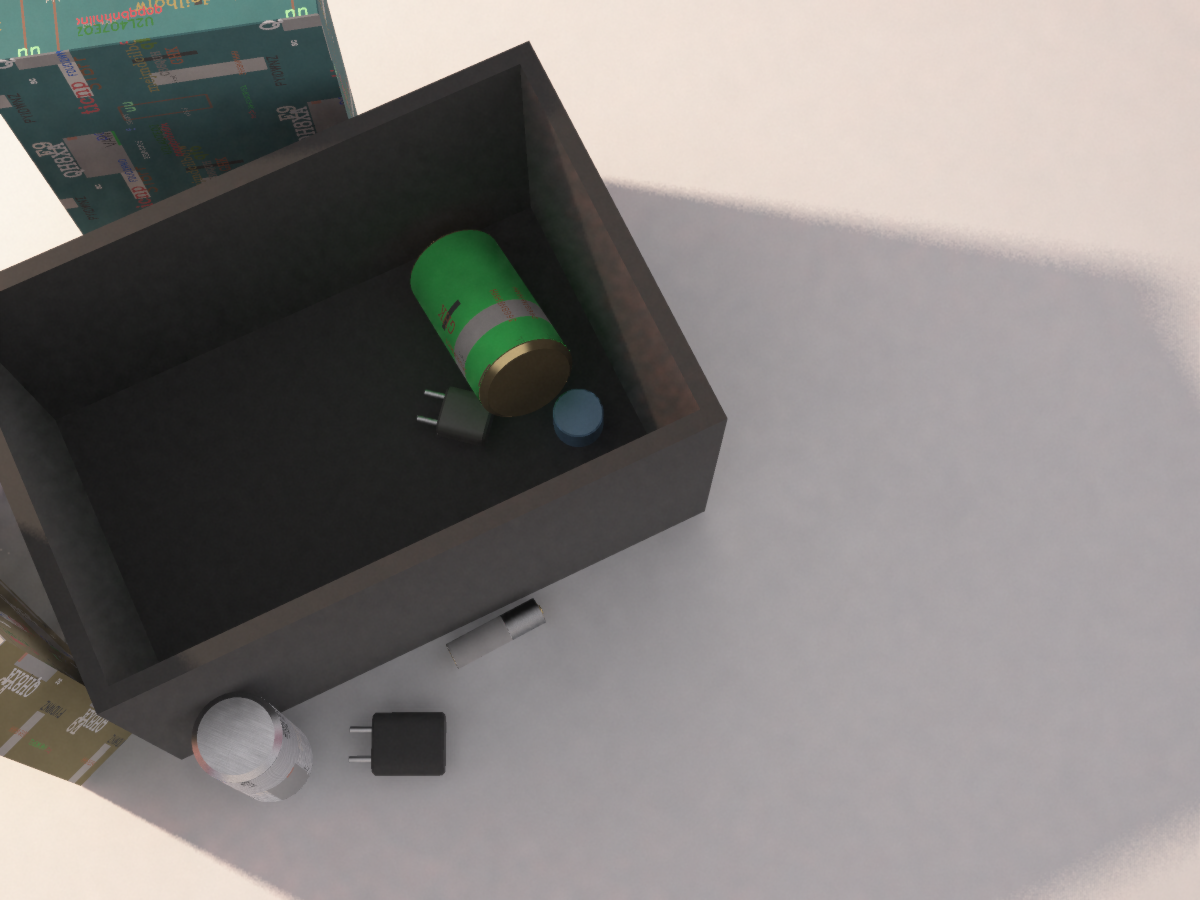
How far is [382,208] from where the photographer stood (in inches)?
48.07

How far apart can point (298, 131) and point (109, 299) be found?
158 mm

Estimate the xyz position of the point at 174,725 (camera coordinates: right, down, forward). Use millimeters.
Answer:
(-253, 164, 1131)

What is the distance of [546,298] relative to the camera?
131.5 centimetres

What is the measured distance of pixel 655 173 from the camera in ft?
4.409

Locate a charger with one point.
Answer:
(460,416)

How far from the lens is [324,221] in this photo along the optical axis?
119.9 centimetres

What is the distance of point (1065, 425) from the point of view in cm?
129.6

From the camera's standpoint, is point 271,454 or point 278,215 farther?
point 271,454

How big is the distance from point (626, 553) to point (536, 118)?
300 millimetres

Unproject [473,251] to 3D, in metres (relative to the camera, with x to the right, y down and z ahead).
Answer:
(-0.083, -0.131, 1.252)

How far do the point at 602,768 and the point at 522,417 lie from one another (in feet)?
0.795

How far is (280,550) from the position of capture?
1.267 meters

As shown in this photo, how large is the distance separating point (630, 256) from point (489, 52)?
1.119 ft

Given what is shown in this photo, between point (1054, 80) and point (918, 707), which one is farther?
point (1054, 80)

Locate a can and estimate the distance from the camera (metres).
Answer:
[490,323], 1.211 metres

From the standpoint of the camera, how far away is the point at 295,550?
1.267 meters

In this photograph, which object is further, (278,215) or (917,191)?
(917,191)

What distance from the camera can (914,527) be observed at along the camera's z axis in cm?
127.6
